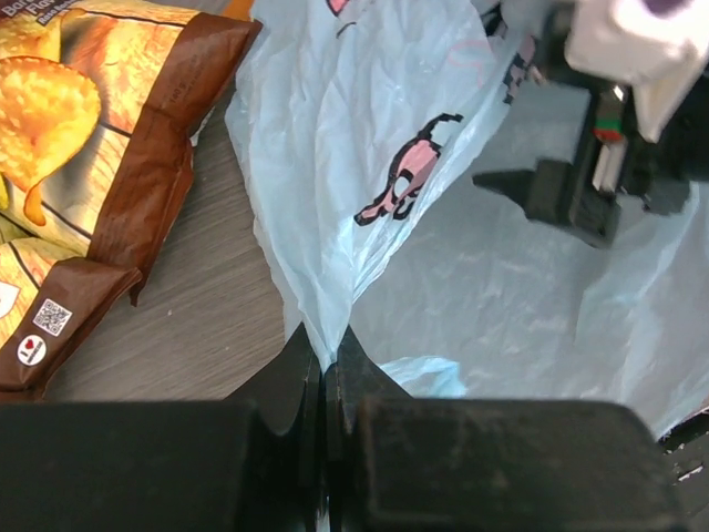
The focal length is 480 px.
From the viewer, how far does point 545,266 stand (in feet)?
1.039

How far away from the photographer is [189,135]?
0.280m

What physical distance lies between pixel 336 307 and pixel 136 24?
22.2 cm

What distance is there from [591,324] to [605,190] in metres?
0.174

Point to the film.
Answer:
(381, 134)

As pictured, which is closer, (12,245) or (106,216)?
(12,245)

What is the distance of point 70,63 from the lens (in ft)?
0.776

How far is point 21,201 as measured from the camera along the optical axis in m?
0.254

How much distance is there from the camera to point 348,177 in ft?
0.397

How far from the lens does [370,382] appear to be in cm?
9.0

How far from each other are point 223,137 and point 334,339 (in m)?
0.258

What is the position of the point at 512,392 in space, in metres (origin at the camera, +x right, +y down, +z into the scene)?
(0.103, 0.083, 0.318)

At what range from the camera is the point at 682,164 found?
180 mm

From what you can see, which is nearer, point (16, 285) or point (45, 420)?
point (45, 420)

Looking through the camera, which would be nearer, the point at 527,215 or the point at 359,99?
the point at 359,99

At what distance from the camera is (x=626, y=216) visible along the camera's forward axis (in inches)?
12.35

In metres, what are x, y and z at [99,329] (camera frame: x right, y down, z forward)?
(-0.171, 0.043, 0.311)

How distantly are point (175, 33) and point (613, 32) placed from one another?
0.217 m
